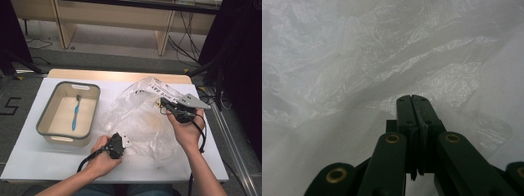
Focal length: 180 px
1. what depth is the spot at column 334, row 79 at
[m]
0.134 m
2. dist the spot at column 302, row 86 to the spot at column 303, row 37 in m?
0.046 m
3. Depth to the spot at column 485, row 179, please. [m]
0.047 m
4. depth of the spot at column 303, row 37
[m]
0.153 m
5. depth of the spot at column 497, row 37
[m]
0.120 m
